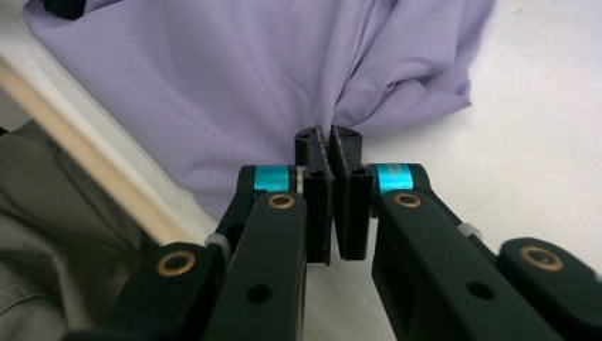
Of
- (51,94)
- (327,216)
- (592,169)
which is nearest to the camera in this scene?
(327,216)

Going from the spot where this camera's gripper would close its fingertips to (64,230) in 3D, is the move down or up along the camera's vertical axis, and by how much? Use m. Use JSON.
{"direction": "down", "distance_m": 0.042}

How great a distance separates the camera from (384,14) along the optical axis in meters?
0.130

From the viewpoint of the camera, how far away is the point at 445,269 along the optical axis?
0.173 ft

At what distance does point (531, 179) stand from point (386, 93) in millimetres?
58

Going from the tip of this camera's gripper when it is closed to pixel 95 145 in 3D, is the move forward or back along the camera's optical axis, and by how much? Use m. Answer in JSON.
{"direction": "forward", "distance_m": 0.032}

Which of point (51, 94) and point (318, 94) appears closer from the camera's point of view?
point (318, 94)

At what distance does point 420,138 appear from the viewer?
0.372ft

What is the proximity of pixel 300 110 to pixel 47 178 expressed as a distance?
10.23 inches

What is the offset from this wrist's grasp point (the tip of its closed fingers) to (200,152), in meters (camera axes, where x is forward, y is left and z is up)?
(0.001, 0.045, 0.013)

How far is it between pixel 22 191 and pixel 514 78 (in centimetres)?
35.4

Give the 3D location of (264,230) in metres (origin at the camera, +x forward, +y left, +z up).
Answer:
(0.063, 0.007, -0.012)

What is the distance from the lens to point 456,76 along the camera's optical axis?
115mm

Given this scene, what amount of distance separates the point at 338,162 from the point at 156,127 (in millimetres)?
74

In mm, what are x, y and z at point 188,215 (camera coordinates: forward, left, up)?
(125, 46, -18)

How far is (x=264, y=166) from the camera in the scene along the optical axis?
0.090 m

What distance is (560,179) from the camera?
10.5 centimetres

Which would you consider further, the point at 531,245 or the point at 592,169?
the point at 592,169

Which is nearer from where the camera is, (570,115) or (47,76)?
(570,115)

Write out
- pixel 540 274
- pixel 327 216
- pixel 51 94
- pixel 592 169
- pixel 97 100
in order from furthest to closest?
pixel 51 94 > pixel 97 100 > pixel 592 169 > pixel 327 216 > pixel 540 274

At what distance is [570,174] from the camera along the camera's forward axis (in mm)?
106

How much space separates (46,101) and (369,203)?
0.564 ft

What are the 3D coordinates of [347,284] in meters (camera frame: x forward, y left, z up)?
(0.100, -0.015, -0.037)

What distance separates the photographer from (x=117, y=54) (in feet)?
0.441

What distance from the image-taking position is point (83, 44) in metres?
0.133

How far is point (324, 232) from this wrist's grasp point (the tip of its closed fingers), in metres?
0.030
